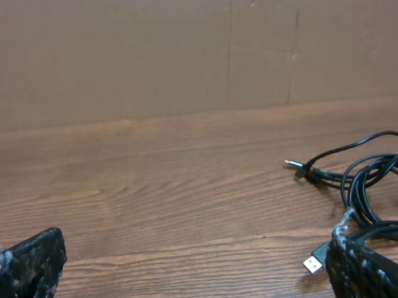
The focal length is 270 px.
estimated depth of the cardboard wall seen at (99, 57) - 54 cm
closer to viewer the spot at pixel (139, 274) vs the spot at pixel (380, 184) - the spot at pixel (139, 274)
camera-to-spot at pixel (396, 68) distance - 64 cm
